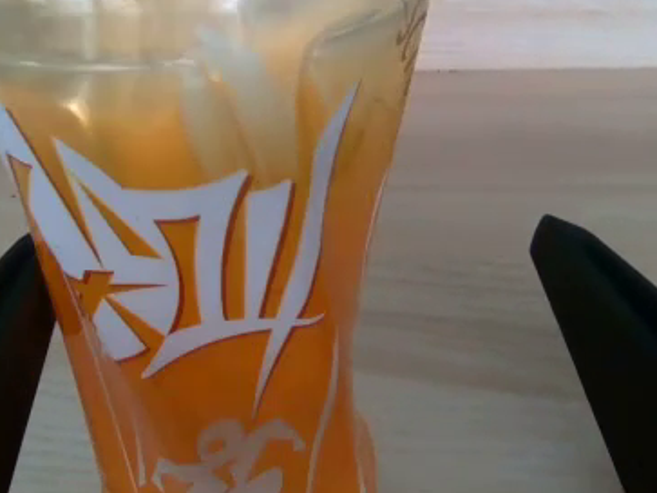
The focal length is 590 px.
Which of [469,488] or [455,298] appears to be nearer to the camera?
[469,488]

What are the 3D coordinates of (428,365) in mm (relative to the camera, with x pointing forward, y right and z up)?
(203, 33, -39)

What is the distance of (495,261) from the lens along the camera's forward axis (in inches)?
9.47

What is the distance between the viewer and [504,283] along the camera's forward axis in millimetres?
232

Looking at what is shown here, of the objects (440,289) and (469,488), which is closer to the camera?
(469,488)

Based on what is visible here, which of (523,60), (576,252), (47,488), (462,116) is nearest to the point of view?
(576,252)

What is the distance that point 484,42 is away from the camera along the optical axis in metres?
0.385

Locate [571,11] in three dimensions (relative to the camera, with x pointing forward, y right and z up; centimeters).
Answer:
(38.0, 14.3, 14.0)

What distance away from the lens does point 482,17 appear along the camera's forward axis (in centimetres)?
37.5

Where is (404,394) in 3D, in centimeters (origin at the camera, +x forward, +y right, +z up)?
(19.5, 2.4, -4.7)

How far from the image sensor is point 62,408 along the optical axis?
7.52 inches

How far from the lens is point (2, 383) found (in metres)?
0.086

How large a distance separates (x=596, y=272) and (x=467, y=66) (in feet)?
1.018

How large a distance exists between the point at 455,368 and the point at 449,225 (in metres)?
0.074

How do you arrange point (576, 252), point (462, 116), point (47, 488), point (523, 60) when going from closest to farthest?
point (576, 252) → point (47, 488) → point (462, 116) → point (523, 60)

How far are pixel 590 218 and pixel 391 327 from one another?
103 millimetres

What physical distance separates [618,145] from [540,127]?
0.036 metres

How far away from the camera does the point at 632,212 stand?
262 mm

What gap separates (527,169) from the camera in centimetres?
28.7

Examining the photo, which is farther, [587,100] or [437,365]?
[587,100]

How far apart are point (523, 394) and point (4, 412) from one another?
156 millimetres

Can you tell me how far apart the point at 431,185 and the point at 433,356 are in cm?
9.8

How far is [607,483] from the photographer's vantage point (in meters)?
0.173
